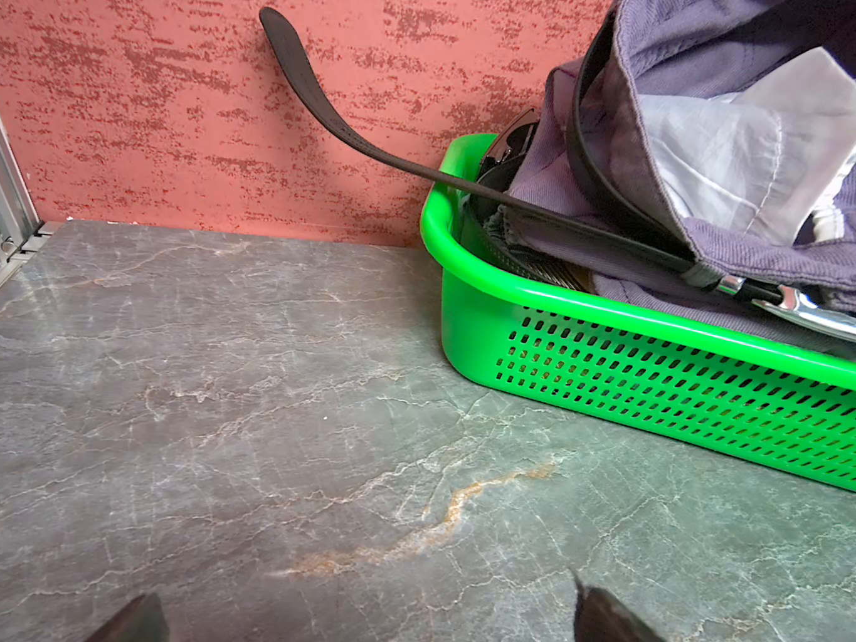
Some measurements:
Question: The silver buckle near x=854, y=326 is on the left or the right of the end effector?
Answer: right

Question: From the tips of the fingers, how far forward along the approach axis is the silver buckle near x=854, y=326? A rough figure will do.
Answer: 11 centimeters

